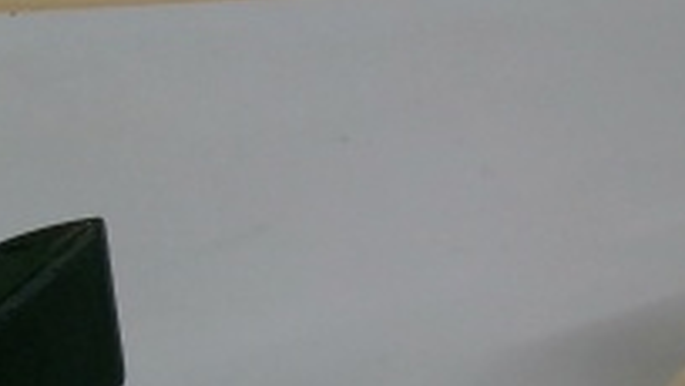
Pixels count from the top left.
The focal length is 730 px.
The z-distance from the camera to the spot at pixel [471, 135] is 34 cm.
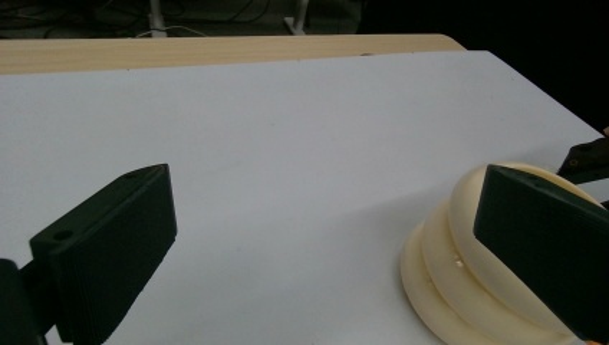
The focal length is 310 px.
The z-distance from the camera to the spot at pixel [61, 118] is 27 cm.
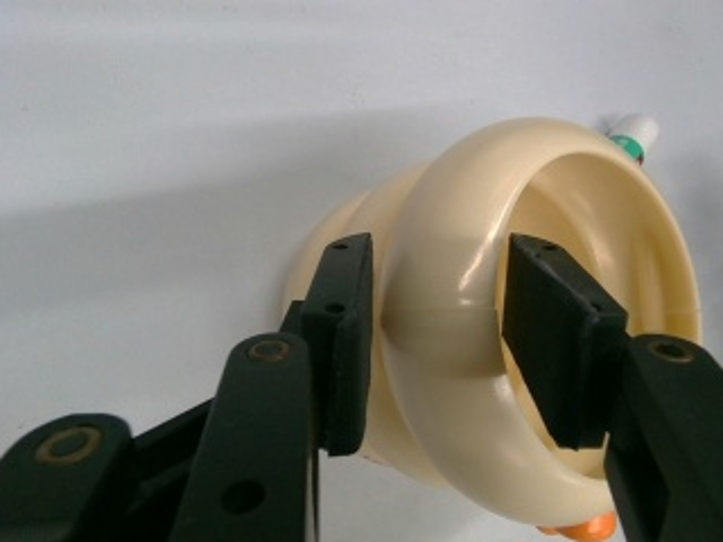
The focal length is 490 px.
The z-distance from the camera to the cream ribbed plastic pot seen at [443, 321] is 9 cm.
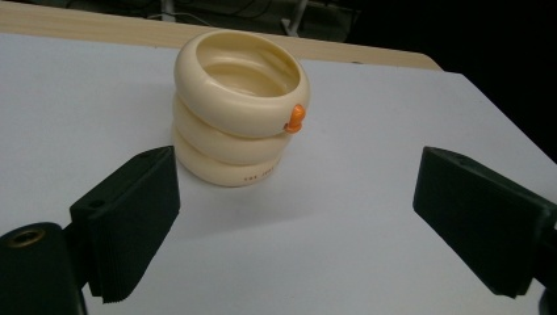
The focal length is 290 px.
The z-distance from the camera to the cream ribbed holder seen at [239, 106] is 18 cm.
